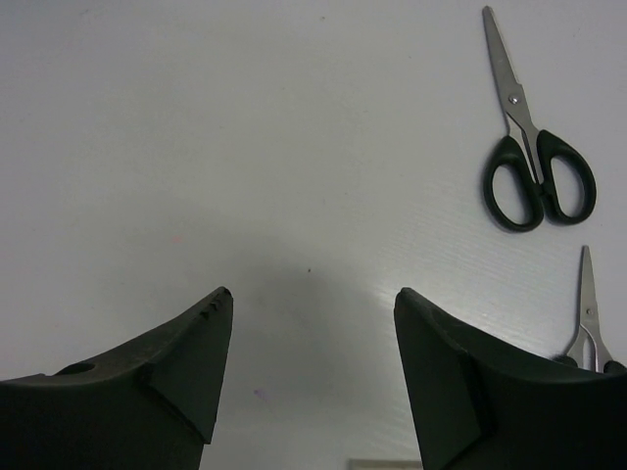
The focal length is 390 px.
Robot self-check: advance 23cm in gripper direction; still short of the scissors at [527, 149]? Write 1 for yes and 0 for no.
0
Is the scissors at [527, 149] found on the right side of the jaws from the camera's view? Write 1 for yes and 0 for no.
1
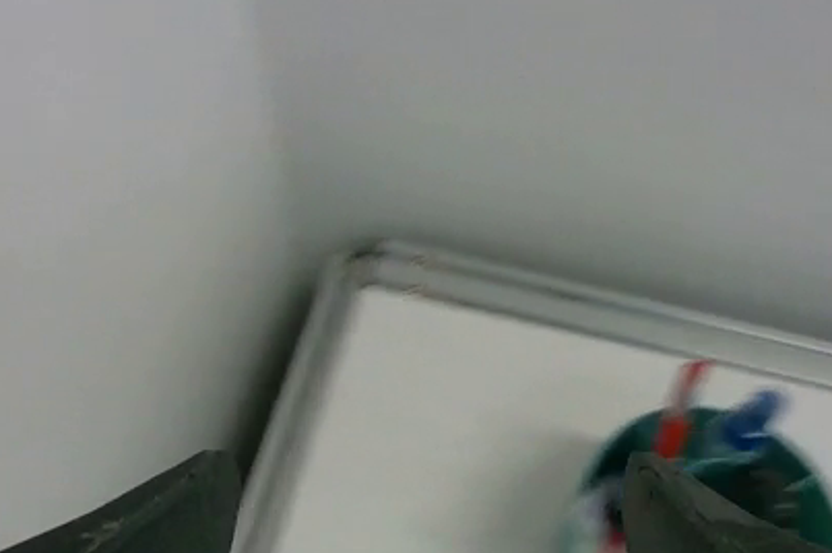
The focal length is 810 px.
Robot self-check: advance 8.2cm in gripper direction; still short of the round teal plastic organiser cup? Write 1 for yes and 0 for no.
1
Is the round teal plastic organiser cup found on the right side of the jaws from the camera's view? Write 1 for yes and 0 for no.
1
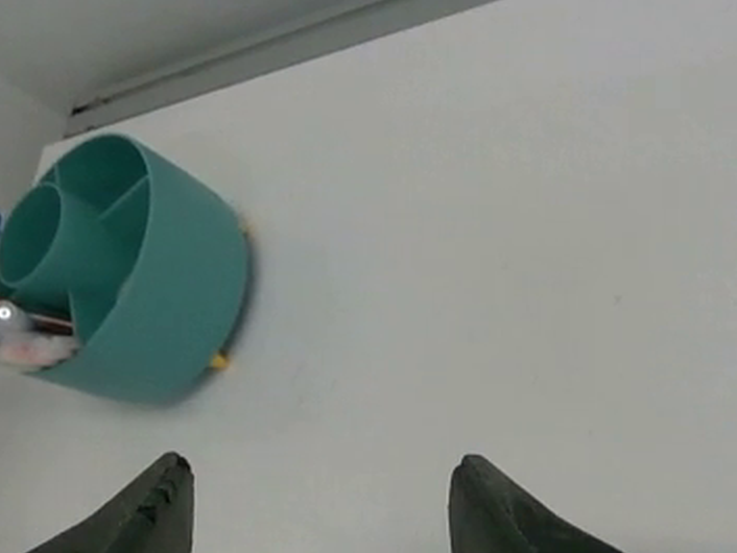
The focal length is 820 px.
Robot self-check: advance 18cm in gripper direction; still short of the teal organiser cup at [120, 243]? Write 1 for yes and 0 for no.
1
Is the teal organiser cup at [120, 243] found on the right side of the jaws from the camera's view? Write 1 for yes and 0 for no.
0
